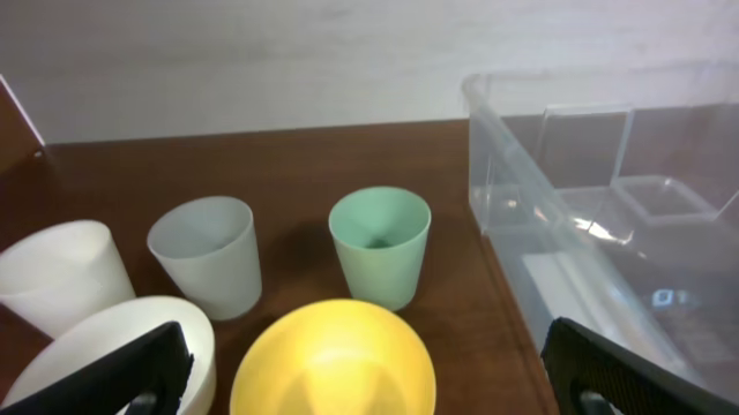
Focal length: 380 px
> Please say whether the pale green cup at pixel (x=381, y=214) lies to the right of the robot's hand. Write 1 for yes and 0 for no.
1
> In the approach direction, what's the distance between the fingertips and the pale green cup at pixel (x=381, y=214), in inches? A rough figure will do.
roughly 9 in
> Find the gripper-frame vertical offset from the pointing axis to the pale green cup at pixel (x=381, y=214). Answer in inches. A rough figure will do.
down: 3 in
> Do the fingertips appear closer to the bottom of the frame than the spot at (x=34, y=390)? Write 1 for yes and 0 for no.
0
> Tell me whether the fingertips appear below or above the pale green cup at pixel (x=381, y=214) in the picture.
below
